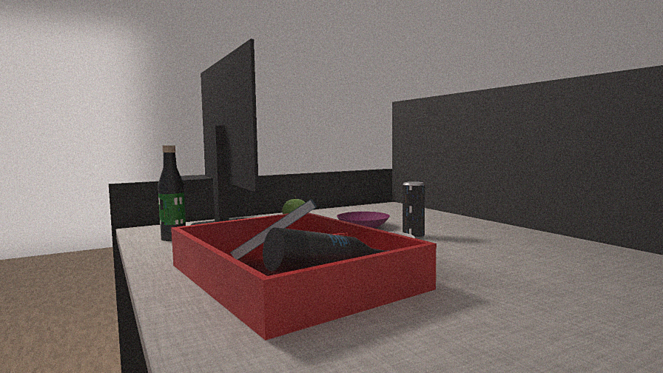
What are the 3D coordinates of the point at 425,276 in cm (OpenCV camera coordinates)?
(14.6, 14.0, 68.6)

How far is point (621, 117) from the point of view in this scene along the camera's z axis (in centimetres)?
93.9

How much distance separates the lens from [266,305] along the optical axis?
529 mm

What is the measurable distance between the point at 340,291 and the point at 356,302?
0.03 metres

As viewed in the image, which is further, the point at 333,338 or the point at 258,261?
the point at 258,261

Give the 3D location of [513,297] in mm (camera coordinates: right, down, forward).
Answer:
(275, 167, 667)

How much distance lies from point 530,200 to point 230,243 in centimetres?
77.0

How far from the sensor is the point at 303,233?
0.62 metres

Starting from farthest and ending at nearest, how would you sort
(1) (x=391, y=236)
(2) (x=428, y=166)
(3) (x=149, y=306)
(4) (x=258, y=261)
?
(2) (x=428, y=166) > (4) (x=258, y=261) > (1) (x=391, y=236) > (3) (x=149, y=306)

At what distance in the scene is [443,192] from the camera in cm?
143.7

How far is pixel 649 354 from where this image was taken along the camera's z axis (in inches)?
19.22

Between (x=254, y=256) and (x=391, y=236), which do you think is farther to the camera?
(x=254, y=256)

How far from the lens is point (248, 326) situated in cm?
57.3

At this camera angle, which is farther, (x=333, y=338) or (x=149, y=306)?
(x=149, y=306)

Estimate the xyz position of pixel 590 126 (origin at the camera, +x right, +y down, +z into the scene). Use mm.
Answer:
(587, -137, 999)

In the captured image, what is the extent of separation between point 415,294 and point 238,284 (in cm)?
27.0

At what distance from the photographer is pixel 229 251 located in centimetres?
91.3

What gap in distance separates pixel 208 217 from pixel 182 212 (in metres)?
0.31

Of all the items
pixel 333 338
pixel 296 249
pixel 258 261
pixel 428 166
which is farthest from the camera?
pixel 428 166

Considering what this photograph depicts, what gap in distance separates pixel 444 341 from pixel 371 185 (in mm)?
1163

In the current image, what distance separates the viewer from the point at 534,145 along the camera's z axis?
1.13 m

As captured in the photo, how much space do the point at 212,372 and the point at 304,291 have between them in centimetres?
14.6

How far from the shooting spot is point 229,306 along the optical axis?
62.5cm
